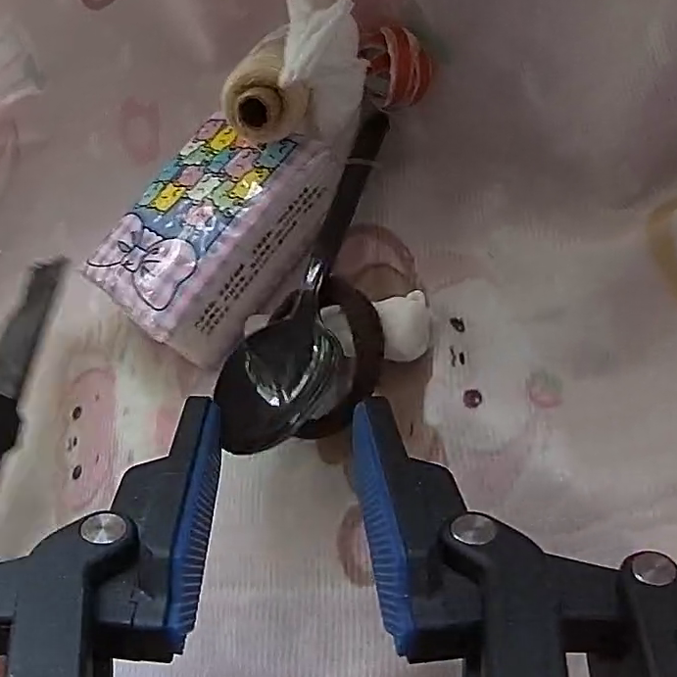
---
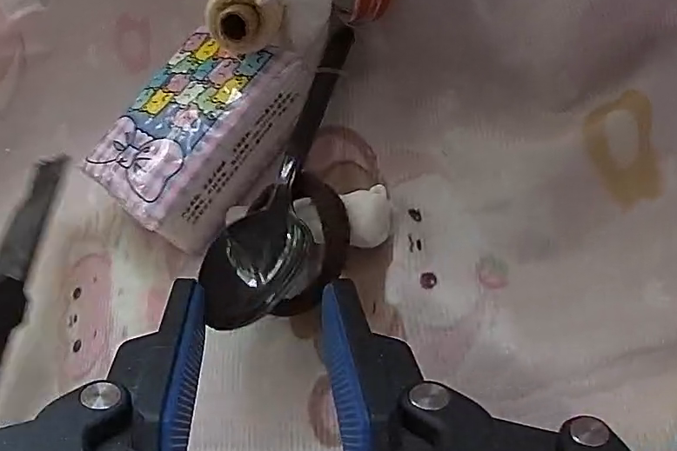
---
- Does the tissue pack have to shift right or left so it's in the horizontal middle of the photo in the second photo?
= right
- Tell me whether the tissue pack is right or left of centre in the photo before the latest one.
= left
